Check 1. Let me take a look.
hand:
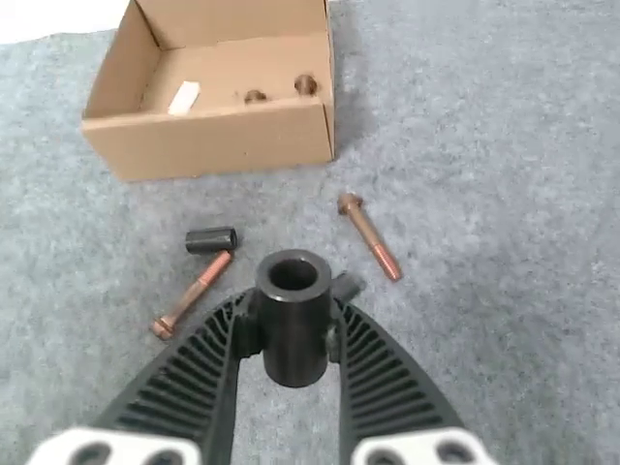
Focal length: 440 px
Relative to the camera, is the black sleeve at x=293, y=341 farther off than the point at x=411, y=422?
yes
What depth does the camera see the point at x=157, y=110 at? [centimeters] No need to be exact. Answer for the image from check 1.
approximately 42 centimetres
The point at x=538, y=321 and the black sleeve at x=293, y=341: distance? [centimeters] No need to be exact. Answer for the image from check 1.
approximately 21 centimetres
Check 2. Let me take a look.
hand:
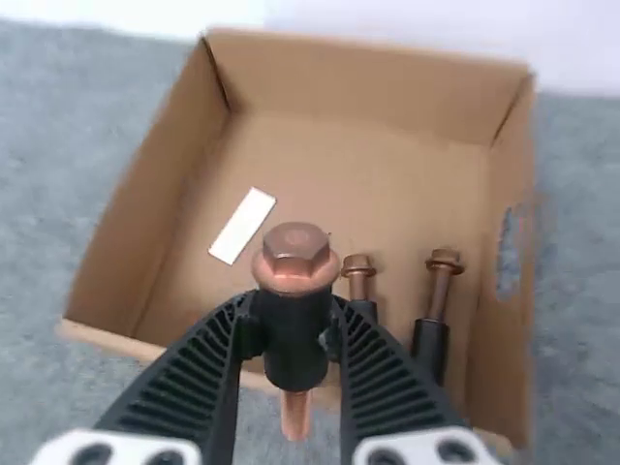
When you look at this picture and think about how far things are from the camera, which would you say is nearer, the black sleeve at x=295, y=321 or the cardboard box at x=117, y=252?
the black sleeve
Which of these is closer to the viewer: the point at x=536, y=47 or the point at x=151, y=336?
the point at x=151, y=336
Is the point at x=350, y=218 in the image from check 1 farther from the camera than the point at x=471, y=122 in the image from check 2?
yes
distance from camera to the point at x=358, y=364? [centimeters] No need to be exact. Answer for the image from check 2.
approximately 10 centimetres
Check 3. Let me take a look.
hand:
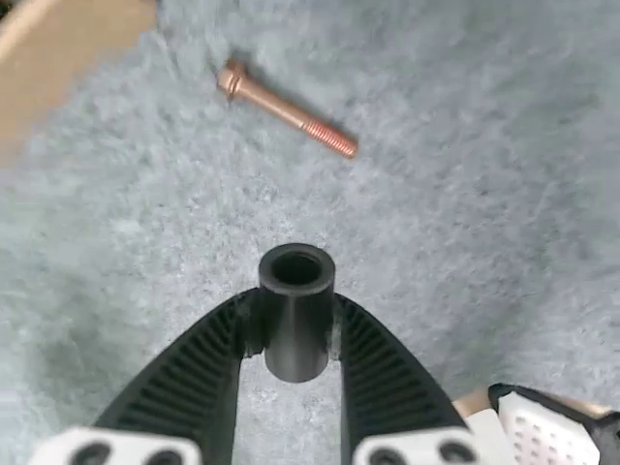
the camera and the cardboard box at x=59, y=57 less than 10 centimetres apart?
no
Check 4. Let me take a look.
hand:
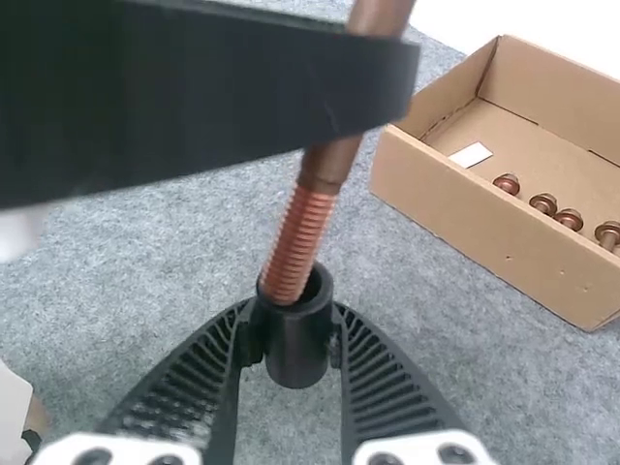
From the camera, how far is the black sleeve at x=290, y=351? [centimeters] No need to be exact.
approximately 12 centimetres
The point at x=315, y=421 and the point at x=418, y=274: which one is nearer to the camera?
the point at x=315, y=421
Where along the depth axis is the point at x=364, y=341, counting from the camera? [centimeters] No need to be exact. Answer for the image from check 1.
approximately 11 centimetres
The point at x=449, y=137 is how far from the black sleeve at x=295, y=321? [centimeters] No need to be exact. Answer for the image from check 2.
approximately 22 centimetres
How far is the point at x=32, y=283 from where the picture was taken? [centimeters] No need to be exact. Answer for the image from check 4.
approximately 29 centimetres
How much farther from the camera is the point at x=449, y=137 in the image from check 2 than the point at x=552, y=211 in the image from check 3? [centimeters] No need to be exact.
6 centimetres
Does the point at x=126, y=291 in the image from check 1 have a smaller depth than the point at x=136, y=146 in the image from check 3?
no
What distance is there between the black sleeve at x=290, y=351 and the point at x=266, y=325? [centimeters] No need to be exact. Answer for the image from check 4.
approximately 1 centimetre
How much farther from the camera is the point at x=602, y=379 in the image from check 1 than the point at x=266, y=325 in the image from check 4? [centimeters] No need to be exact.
14 centimetres
